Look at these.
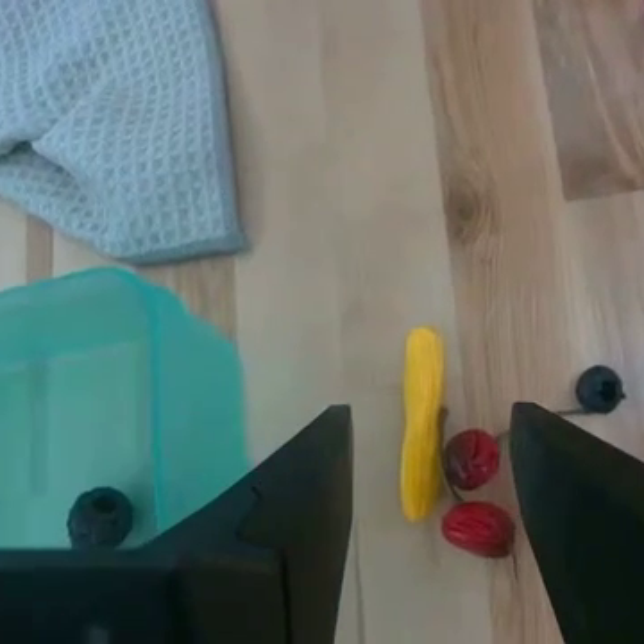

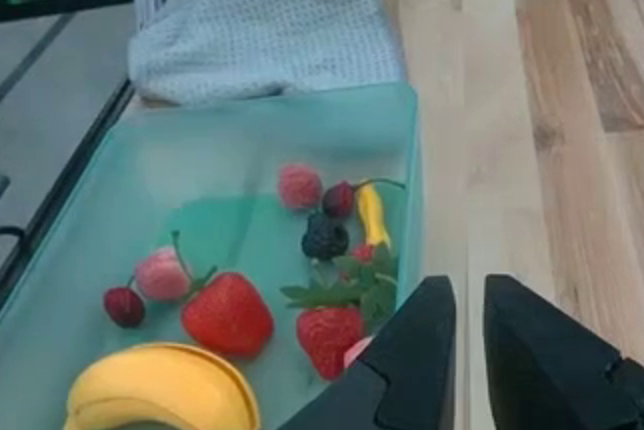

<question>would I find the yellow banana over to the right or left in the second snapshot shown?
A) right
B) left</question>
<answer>B</answer>
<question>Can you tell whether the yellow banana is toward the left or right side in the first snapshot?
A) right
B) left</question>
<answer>A</answer>
